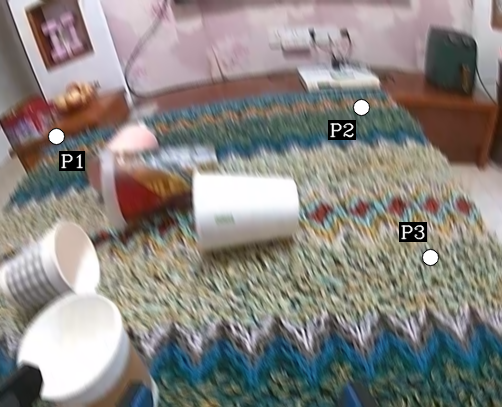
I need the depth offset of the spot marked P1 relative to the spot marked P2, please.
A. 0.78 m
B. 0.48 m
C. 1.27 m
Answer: A
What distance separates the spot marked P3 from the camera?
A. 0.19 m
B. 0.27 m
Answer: B
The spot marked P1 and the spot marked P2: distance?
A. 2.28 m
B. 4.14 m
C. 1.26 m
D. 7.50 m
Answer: C
